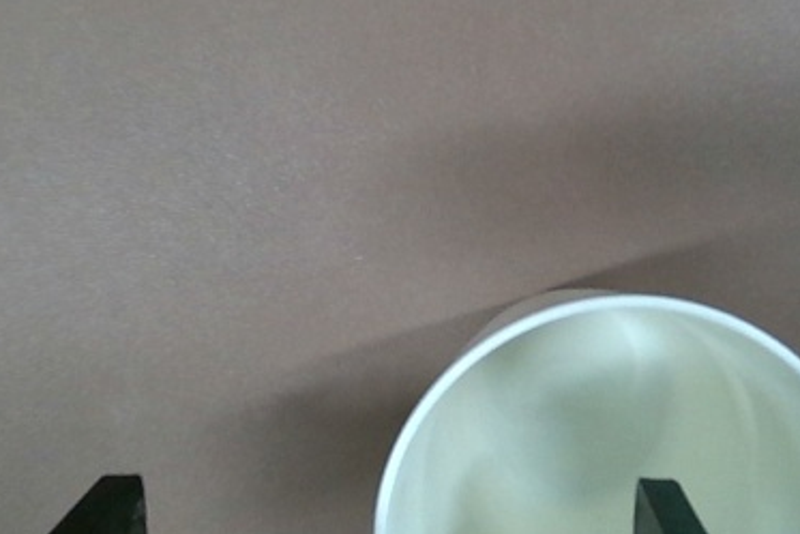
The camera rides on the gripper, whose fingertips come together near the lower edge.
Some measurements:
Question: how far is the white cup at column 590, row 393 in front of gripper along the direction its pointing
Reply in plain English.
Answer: In the pointing direction, the distance still to close between the jaws and the white cup is 4.2 cm.

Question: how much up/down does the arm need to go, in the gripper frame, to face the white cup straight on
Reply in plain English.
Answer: In the end effector frame, the vertical misalignment between the approach axis and the white cup is 1.4 cm up.

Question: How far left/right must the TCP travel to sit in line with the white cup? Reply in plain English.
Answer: The TCP must translate sideways to align with the white cup, by 4.7 cm right.

